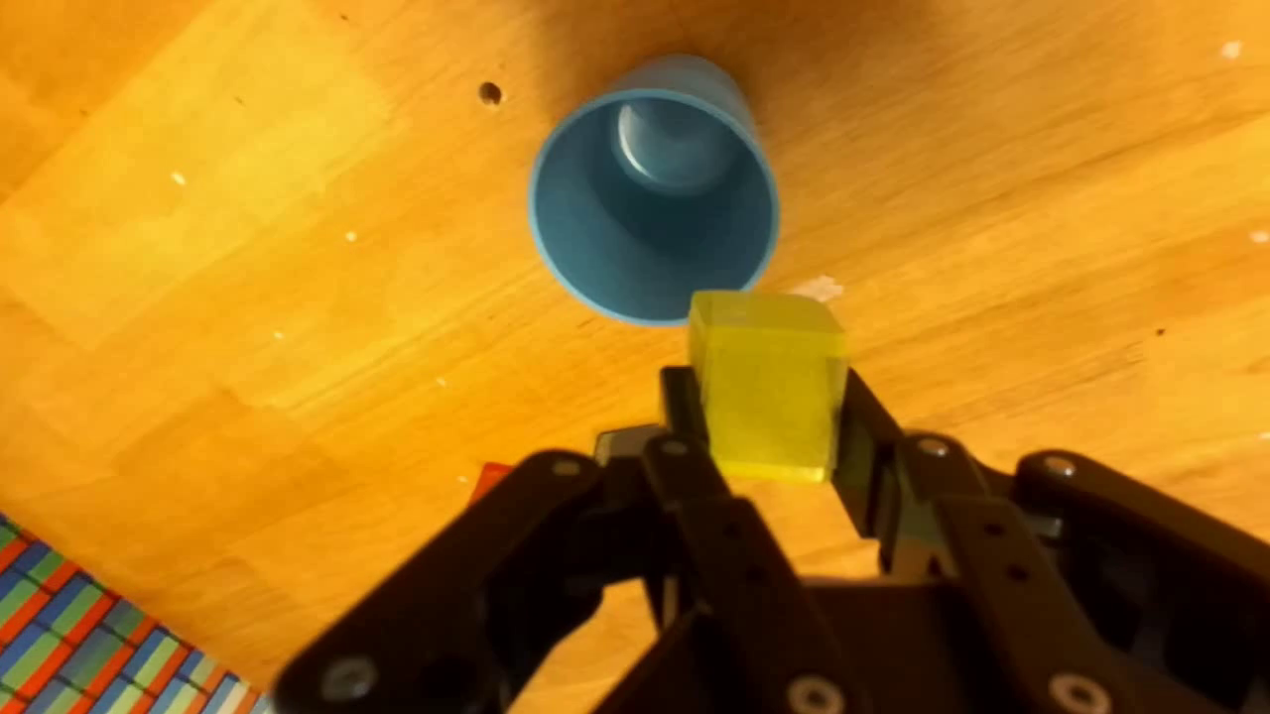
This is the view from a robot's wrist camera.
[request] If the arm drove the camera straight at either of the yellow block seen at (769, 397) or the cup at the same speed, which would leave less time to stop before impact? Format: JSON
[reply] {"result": "the yellow block"}
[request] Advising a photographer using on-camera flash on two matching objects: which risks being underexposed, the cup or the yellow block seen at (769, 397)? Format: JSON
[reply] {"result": "the cup"}
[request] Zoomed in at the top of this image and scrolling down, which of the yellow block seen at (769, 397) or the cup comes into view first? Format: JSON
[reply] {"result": "the cup"}
